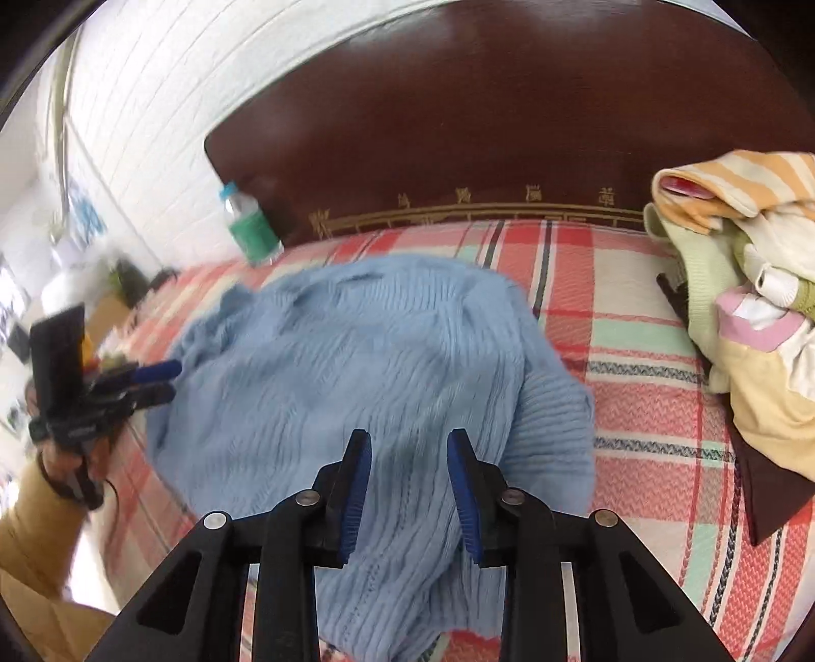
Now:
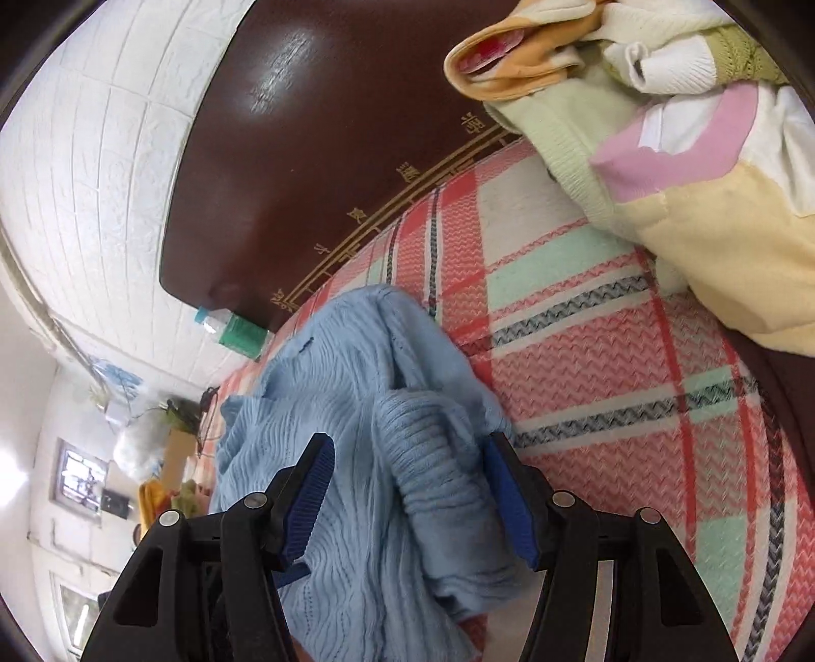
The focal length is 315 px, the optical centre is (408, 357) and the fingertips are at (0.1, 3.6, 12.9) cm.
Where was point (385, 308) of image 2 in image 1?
[507, 296]
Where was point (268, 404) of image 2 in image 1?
[293, 318]
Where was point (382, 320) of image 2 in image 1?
[502, 304]
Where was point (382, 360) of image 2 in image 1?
[499, 338]
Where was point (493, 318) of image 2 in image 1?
[592, 350]
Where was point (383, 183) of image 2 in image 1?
[503, 187]
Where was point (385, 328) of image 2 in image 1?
[505, 312]
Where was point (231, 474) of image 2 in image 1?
[223, 374]
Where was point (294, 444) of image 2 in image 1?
[342, 371]
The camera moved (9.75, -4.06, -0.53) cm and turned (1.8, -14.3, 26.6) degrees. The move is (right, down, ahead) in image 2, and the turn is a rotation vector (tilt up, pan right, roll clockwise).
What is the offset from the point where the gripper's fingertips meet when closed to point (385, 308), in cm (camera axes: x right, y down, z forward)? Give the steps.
In image 1: (507, 296)
Lens distortion: small
Without the rotation = (507, 296) rotated by (-1.8, 14.3, -26.6) degrees = (557, 240)
Disparity in x = 557 - 385 = 172 px
Pixels from centre = 557 - 408 = 149 px
Depth = (focal length * move right - pixels from centre * move ahead) / disparity = (315 * 9.75 - 149 * (-0.53)) / 172 = (3071.25 - (-78.97)) / 172 = 3150.22 / 172 = 18.3 cm
Right of the camera = (x - centre x) * depth / focal length = (385 - 408) * 18.3 / 315 = -1.3 cm
Down from the camera = (y - centre y) * depth / focal length = (308 - 357) * 18.3 / 315 = -2.8 cm
From the fingertips = (right, down, depth) - fingertips = (-1.3, -2.8, 18.3) - (0.1, 3.6, 12.9) = (-1.4, -6.4, 5.4) cm
Would the fingertips close on that exact spot? no
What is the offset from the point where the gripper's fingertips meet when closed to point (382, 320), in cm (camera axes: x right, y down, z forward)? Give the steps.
In image 1: (502, 304)
Lens distortion: small
Without the rotation = (502, 304) rotated by (-1.8, 14.3, -26.6) degrees = (556, 250)
Disparity in x = 556 - 382 = 174 px
Pixels from centre = 556 - 408 = 148 px
Depth = (focal length * move right - pixels from centre * move ahead) / disparity = (315 * 9.75 - 148 * (-0.53)) / 174 = (3071.25 - (-78.44)) / 174 = 3149.69 / 174 = 18.1 cm
Right of the camera = (x - centre x) * depth / focal length = (382 - 408) * 18.1 / 315 = -1.5 cm
Down from the camera = (y - centre y) * depth / focal length = (320 - 357) * 18.1 / 315 = -2.1 cm
From the fingertips = (right, down, depth) - fingertips = (-1.5, -2.1, 18.1) - (0.1, 3.6, 12.9) = (-1.6, -5.7, 5.2) cm
Would the fingertips close on that exact spot? no
